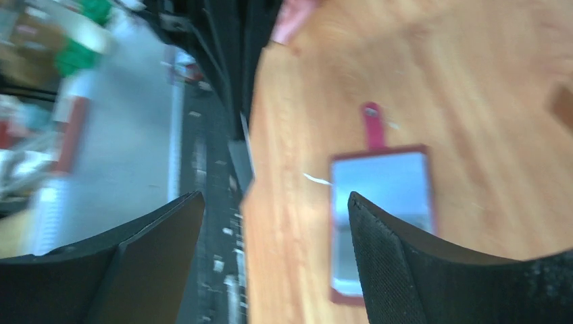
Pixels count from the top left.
depth of the spot at (175, 66)
Tell me briefly. -> Depth: 57.7 centimeters.
distance the spot at (175, 66) and the spot at (153, 122)
Tell me briefly. -> I get 12.2 centimeters.
How far does the camera sit from the spot at (404, 290)? Tell me briefly. -> 7.8 centimeters from the camera.
